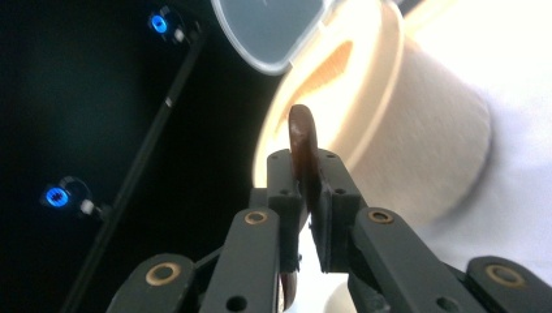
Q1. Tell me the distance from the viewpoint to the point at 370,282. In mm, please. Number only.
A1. 67

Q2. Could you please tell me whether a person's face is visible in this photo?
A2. No, there is no person's face visible in the photo.

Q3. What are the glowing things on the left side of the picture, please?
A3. Two blue rings of light

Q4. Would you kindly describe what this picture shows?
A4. A dark grey gripper holds a thin brown object in front of a pale round container on a bright white surface, with two glowing blue rings against a dark background.

